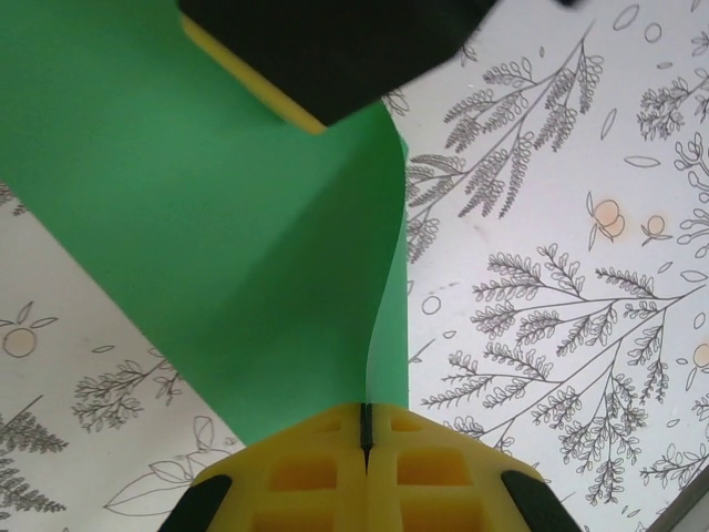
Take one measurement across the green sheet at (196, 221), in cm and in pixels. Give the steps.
Real size ≈ 10.1 cm
Edges: (42, 221), (401, 221)
Size in pixels = 401 - 42 = 359 px
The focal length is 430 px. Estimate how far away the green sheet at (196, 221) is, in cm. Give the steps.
Distance = focal length * real size / size in pixels = 430 * 10.1 / 359 = 12.1 cm
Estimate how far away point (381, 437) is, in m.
0.075
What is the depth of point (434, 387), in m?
0.143
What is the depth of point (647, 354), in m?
0.157
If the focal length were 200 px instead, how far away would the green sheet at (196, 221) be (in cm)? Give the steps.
Distance = focal length * real size / size in pixels = 200 * 10.1 / 359 = 5.6 cm
